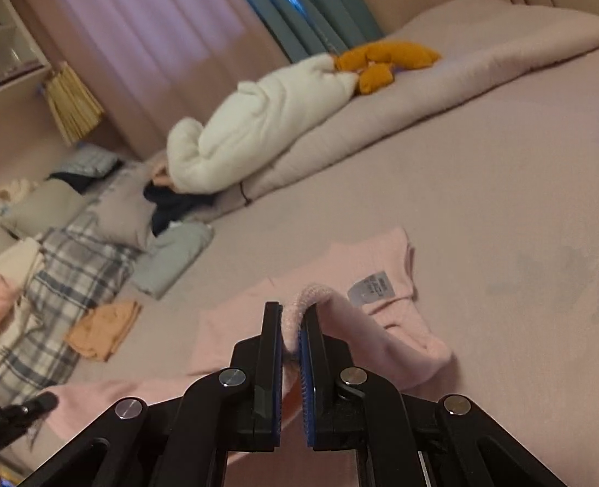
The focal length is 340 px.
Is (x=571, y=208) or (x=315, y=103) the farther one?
(x=315, y=103)

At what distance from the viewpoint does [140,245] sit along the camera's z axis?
104.4 cm

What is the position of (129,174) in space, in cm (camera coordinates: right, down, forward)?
(-74.3, -29.8, 132.2)

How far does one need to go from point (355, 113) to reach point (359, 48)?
9.54 inches

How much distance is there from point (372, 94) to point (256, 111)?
0.29 m

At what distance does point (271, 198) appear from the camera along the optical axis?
0.82m

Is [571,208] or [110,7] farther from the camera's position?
[110,7]

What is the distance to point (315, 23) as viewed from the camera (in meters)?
1.19

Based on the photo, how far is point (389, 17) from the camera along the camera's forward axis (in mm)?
1153

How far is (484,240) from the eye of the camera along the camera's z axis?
357 mm

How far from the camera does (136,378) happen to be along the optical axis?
1.805 ft

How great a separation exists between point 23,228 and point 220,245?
975 millimetres

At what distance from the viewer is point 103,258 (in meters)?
0.99

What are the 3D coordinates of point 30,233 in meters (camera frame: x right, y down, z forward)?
(-1.087, -0.024, 1.046)

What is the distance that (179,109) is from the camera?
1548 millimetres

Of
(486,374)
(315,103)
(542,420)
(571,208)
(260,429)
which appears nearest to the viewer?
(260,429)

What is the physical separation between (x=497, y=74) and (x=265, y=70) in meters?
1.10

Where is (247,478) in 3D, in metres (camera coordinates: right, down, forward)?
(-0.052, 0.247, 0.287)

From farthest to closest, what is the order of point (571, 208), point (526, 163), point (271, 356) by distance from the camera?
1. point (526, 163)
2. point (571, 208)
3. point (271, 356)

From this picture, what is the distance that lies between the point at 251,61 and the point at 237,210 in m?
0.87

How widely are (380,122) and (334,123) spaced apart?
11.5 centimetres

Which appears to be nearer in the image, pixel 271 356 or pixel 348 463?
pixel 271 356

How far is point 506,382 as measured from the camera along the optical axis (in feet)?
0.75
